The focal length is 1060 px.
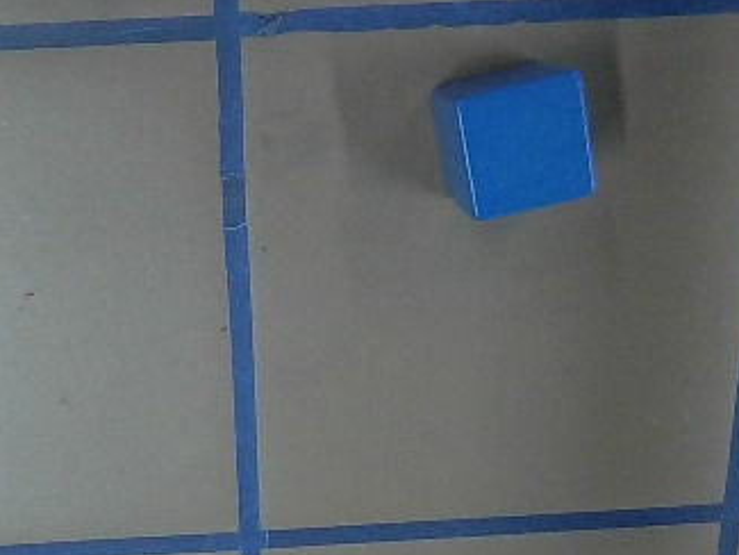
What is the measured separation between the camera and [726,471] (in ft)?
1.730

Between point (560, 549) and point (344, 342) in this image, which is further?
point (560, 549)

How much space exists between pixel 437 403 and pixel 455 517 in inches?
2.40

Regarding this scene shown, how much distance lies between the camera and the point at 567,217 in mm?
484

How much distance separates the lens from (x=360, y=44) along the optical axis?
1.483 feet

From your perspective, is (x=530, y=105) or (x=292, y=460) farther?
(x=292, y=460)

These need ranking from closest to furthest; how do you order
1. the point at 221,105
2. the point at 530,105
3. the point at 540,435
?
1. the point at 530,105
2. the point at 221,105
3. the point at 540,435

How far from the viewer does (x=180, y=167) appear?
0.453 metres

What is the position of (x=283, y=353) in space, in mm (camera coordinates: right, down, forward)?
(-39, 35, 481)

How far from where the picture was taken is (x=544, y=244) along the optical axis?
0.485 meters

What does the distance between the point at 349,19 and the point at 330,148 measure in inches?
2.10

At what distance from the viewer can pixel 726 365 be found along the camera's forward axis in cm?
51.3

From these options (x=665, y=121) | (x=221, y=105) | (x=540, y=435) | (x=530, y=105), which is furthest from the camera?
(x=540, y=435)

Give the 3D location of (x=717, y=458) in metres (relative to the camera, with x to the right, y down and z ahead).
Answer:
(0.167, 0.088, 0.525)

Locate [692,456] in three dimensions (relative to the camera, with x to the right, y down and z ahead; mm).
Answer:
(154, 86, 523)

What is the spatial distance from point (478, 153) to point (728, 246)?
0.481 feet

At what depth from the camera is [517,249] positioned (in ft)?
1.589

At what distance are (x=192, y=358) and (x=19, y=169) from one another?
0.368ft

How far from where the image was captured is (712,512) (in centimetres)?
53.2

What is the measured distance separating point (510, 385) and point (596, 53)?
15.1cm

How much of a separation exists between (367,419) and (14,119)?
207mm

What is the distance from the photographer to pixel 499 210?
426 millimetres

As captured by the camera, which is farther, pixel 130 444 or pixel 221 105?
pixel 130 444
